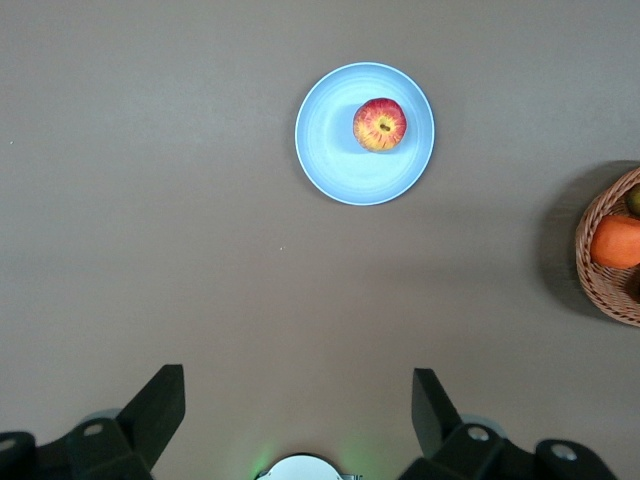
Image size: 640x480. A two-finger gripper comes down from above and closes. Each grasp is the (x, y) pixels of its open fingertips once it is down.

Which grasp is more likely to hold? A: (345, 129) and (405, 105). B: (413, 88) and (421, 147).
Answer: A

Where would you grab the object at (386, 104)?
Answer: [[360, 98], [396, 152]]

